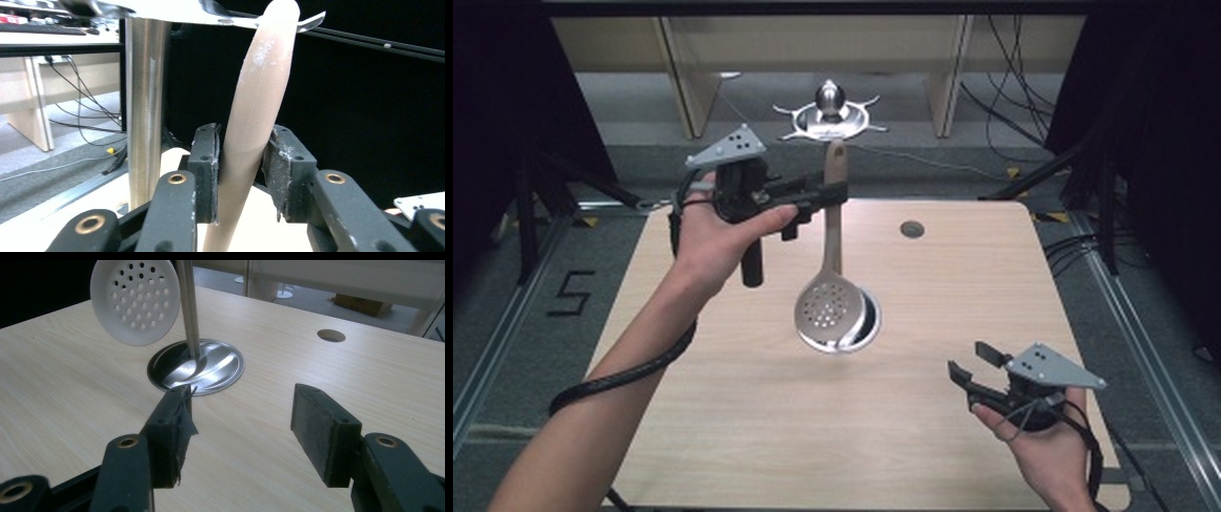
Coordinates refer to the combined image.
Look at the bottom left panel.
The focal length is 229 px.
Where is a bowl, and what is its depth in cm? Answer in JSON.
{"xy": [134, 300], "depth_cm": 24.8}
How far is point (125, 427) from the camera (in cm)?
26.4
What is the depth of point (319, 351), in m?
0.374
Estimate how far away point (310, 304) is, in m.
2.072
